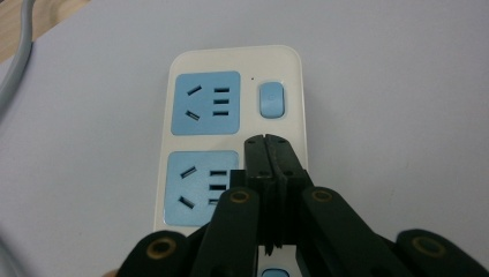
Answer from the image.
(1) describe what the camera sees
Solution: A black gripper is positioned over a white power strip with blue socket panels and blue switches, lying on a pale surface with a grey cable off to the left.
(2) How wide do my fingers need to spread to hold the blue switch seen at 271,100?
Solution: 1.2cm
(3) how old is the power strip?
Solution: Can't tell the power strip's age from a photo.
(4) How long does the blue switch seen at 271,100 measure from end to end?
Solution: 1.8cm
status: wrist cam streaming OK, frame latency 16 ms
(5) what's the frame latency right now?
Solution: Frame latency is 16 ms.
